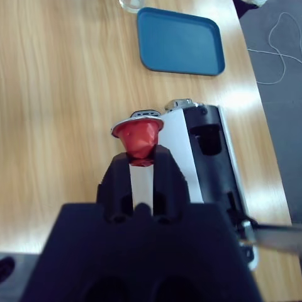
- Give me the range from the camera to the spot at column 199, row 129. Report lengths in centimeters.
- Maybe 21.7 cm.
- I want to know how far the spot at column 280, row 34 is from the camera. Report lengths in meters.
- It's roughly 1.851 m from the lens.
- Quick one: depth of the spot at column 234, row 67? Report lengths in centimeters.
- 55.0 cm.
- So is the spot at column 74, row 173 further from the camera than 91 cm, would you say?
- No
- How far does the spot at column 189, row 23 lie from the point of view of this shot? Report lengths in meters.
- Close to 0.529 m.
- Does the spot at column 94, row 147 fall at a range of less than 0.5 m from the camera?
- Yes
